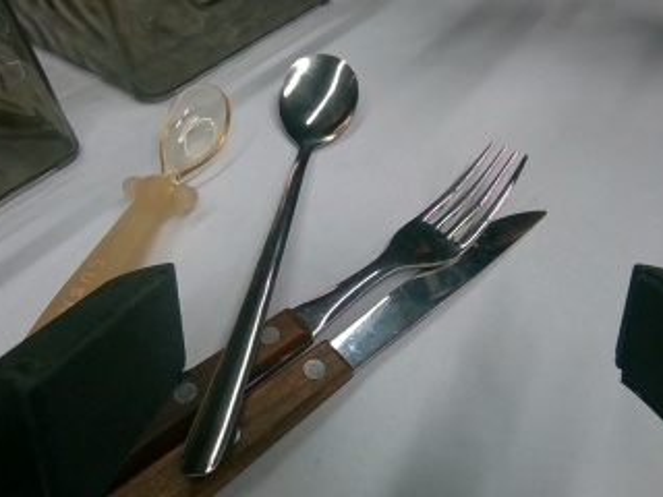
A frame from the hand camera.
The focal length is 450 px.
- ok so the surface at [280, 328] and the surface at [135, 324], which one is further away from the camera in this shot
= surface at [280, 328]
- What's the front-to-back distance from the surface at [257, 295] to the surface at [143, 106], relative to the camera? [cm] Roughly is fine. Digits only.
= 7
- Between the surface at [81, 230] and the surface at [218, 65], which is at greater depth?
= surface at [218, 65]
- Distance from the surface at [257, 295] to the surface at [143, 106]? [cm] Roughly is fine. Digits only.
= 12
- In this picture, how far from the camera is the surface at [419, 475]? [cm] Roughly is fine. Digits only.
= 12
